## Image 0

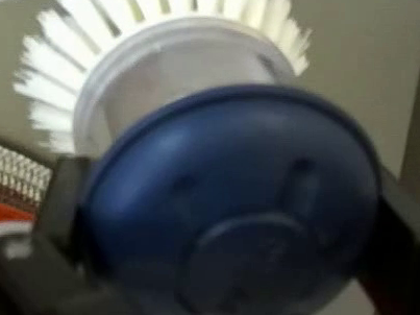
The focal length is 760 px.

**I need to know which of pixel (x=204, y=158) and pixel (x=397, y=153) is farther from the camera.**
Pixel (x=397, y=153)

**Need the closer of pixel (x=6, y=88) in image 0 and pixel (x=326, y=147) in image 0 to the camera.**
Pixel (x=326, y=147) in image 0

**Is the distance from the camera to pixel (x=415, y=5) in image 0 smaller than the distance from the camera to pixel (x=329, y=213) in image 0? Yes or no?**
No

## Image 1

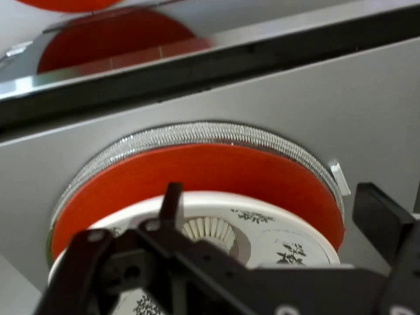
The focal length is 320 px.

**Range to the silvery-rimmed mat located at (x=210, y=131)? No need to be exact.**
0.32 metres

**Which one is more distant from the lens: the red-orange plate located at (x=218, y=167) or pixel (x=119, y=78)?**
The red-orange plate located at (x=218, y=167)

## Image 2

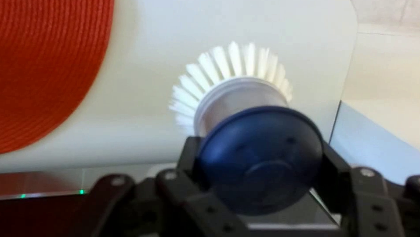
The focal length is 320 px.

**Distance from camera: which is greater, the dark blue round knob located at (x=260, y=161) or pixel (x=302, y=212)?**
Pixel (x=302, y=212)

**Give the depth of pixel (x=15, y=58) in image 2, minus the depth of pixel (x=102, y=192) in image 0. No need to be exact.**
0.16 metres

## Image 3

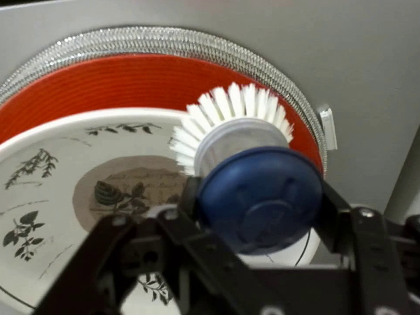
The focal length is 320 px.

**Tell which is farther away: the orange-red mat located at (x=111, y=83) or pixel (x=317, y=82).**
Pixel (x=317, y=82)

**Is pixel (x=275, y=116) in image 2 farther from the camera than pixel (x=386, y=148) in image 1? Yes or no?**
No

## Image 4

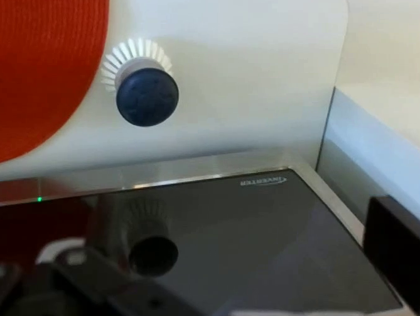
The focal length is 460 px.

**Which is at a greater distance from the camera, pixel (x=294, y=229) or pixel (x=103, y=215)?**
Pixel (x=294, y=229)

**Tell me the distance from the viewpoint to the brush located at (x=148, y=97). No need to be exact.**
0.41 metres

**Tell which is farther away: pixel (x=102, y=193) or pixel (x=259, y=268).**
Pixel (x=102, y=193)

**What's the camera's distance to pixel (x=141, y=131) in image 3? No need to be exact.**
0.27 metres

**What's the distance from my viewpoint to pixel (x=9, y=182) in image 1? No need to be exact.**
0.35 metres

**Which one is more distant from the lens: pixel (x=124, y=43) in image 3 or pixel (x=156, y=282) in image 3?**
Pixel (x=156, y=282) in image 3

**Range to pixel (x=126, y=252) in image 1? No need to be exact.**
0.11 metres

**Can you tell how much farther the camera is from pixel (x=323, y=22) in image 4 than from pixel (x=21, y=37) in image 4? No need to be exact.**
0.09 metres

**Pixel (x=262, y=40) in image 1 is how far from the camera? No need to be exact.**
0.28 metres

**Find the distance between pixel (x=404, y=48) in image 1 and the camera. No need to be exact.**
0.29 metres

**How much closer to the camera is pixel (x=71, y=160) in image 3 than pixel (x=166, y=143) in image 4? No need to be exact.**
0.24 metres

